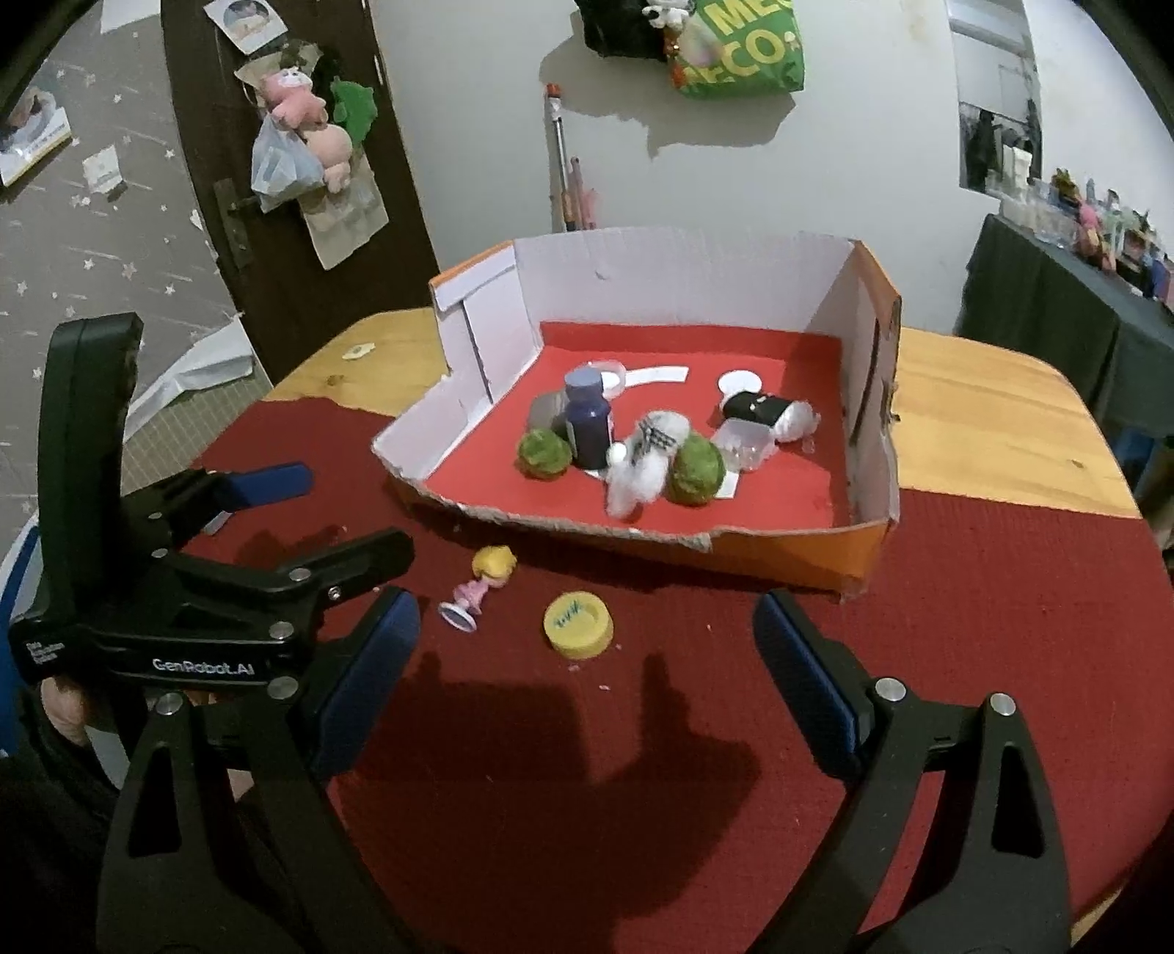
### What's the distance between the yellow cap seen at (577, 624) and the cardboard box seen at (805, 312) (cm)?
26.7 centimeters

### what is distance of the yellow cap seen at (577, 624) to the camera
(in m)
0.190 meters

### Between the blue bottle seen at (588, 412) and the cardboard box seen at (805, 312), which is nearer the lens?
the blue bottle

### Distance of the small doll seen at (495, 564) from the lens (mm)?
220 millimeters

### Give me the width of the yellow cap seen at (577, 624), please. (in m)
0.029 meters

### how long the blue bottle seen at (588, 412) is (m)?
0.061 meters

